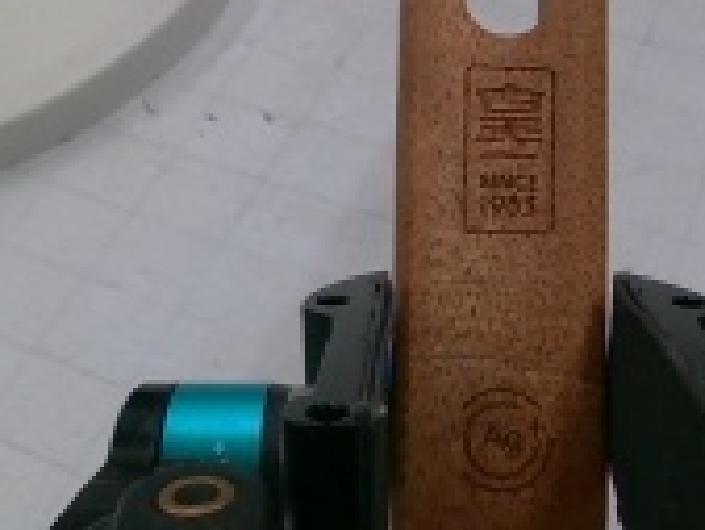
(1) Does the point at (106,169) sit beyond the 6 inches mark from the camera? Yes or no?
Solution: yes
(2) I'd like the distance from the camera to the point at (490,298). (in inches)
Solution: 3.8 inches
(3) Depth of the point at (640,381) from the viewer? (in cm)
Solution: 8.9 centimeters
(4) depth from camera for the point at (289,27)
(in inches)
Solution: 9.6 inches
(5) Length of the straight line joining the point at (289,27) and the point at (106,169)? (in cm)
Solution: 6.3 centimeters
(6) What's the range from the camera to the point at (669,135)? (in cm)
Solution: 21.4 centimeters
